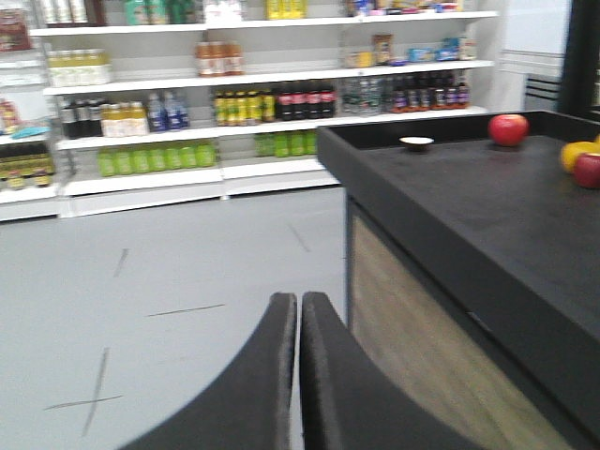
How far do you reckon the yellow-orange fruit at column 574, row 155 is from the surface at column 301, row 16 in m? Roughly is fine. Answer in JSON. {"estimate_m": 2.2}
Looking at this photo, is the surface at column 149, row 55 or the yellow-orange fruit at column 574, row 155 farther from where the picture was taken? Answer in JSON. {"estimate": "surface at column 149, row 55"}
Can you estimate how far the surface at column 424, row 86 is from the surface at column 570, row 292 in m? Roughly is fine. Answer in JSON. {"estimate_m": 2.8}
